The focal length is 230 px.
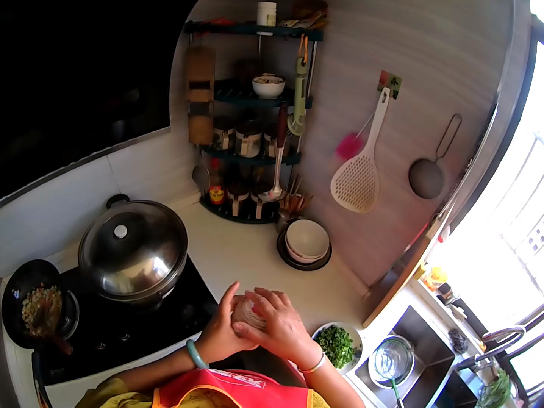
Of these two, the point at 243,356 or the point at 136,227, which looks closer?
the point at 136,227

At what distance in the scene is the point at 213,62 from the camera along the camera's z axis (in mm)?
498

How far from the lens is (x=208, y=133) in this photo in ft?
2.09

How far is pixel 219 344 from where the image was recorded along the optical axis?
32.1cm

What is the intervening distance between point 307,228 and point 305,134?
31.8 cm

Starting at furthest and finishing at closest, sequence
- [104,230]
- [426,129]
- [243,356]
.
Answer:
[243,356] > [104,230] > [426,129]

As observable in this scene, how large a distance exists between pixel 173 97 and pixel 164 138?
163mm

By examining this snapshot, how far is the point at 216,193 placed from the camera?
930 millimetres

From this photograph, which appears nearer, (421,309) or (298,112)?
(298,112)

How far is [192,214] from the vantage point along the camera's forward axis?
37.17 inches

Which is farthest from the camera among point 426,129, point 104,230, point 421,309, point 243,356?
point 243,356

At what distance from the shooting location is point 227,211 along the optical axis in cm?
98.4

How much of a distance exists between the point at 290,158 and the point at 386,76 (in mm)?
426

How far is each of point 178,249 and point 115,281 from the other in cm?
22.4

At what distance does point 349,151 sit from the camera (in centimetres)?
59.7

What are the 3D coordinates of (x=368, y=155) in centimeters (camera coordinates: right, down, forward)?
(25.6, -12.4, 57.1)

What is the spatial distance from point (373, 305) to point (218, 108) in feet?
2.98

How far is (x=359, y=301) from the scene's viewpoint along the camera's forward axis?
0.78 m

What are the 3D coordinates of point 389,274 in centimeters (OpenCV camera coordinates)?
(47.9, 28.3, 82.2)

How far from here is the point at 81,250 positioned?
0.52 meters

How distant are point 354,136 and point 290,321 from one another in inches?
18.76

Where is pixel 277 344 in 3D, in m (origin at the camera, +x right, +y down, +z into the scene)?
(0.013, 0.214, 0.309)

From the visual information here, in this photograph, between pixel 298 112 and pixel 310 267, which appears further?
pixel 310 267
